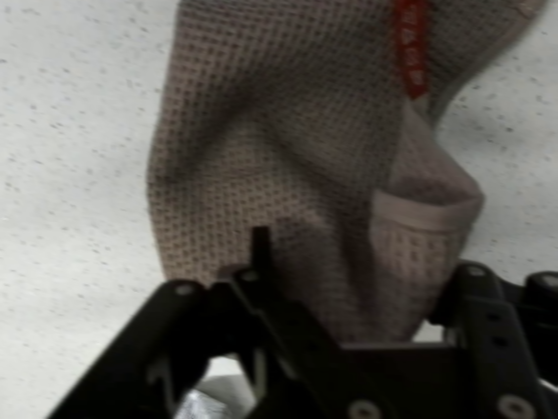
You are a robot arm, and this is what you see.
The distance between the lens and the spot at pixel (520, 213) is 25.6 centimetres.
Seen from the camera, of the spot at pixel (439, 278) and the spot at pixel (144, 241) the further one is the spot at pixel (144, 241).
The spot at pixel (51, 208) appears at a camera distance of 25.3 centimetres.
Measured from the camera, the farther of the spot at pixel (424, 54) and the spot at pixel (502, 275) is the spot at pixel (502, 275).
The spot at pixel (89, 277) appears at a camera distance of 27.7 centimetres.
